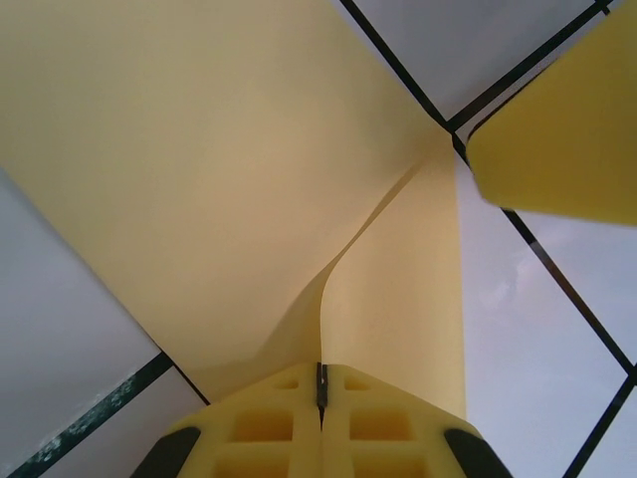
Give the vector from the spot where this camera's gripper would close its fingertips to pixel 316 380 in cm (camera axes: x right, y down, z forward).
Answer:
(-0.2, -0.5, -1.2)

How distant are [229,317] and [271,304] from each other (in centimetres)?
1.0

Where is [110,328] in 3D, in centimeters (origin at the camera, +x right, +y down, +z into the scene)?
(-4.5, 1.9, 8.6)

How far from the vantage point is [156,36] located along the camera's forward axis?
3.96 inches

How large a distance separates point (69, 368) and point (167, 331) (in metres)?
0.021

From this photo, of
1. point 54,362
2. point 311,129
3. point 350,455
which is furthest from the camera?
point 311,129

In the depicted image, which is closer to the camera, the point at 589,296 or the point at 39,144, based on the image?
the point at 39,144

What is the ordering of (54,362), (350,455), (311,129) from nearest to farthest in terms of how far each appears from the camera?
1. (350,455)
2. (54,362)
3. (311,129)

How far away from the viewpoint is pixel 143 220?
92 millimetres

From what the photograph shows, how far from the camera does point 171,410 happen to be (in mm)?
87

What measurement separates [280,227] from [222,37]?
0.178ft

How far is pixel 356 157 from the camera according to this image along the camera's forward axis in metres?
0.111

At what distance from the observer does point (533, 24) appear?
14.2 centimetres

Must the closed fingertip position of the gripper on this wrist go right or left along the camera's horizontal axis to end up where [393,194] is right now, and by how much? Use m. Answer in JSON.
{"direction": "right", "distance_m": 0.021}

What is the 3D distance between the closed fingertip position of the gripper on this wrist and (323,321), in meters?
0.015

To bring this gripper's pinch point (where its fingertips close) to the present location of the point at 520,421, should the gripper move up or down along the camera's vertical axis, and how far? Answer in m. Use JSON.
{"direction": "down", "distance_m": 0.017}

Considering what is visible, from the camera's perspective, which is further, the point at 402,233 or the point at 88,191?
the point at 402,233

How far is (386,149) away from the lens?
114mm

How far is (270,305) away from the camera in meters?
0.097

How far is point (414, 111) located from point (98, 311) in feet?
0.332

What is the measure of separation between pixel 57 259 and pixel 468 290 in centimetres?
10.5

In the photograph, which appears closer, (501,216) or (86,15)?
(86,15)

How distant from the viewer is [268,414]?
0.234ft

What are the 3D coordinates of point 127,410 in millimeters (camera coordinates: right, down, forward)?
(-41, 37, 84)

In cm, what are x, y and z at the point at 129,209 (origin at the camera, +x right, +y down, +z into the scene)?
(-4.4, -0.7, 9.1)

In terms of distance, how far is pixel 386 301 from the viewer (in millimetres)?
105

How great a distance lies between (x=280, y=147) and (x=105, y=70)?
4.6 centimetres
